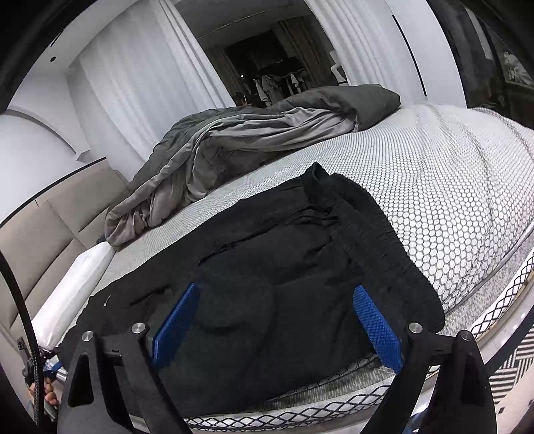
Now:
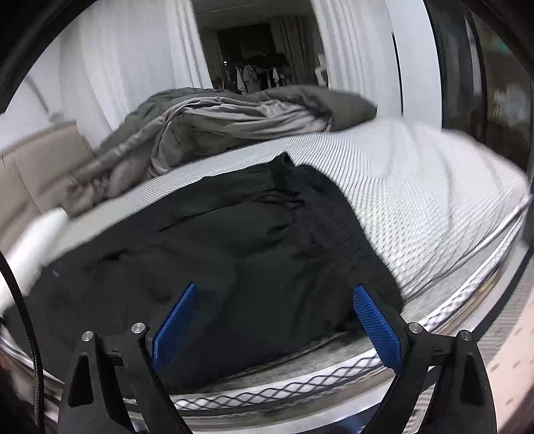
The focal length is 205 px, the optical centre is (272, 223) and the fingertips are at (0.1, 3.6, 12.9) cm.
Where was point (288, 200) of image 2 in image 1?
[322, 218]
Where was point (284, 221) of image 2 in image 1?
[320, 241]
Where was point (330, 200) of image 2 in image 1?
[364, 212]
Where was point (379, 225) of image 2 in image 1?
[417, 233]
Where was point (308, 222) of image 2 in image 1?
[344, 239]
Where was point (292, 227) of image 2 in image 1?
[328, 247]
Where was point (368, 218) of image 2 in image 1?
[405, 227]
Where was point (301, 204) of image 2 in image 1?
[335, 220]
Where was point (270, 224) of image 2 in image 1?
[306, 247]
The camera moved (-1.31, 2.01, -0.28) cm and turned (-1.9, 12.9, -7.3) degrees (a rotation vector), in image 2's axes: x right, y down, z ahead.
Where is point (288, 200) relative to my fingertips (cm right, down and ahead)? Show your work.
Match in image 1: (322, 218)
Lens distortion: too large to triangulate
Estimated depth ~ 31.2 cm
Right of the camera = (x - centre x) * depth / focal length = (288 - 272) * 31.2 / 205 = 2.4 cm
Down from the camera = (y - centre y) * depth / focal length = (200 - 223) * 31.2 / 205 = -3.5 cm
Offset = (right, down, depth) - fingertips = (2.4, -3.5, 31.2) - (0.1, 3.6, 12.9) = (2.3, -7.1, 18.3) cm
Would closing now pinch that exact spot? no
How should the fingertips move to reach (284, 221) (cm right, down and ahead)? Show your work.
Match in image 1: (320, 241)
Lens distortion: small
Corrected for the turn = (320, 241) rotated by (1.9, -12.9, 7.3) degrees = (271, 237)
Disparity in y = 237 - 221 = 16 px
Pixels from centre = 237 - 223 = 14 px
Depth = (focal length * move down - pixels from centre * move ahead) / disparity = (205 * 2.01 - 14 * (-0.28)) / 16 = (412.05 - (-3.92)) / 16 = 415.97 / 16 = 26.0 cm
Right of the camera = (x - centre x) * depth / focal length = (284 - 272) * 26.0 / 205 = 1.5 cm
Down from the camera = (y - centre y) * depth / focal length = (221 - 223) * 26.0 / 205 = -0.3 cm
Offset = (right, down, depth) - fingertips = (1.5, -0.3, 26.0) - (0.1, 3.6, 12.9) = (1.4, -3.9, 13.1) cm
Would closing now pinch that exact spot? no
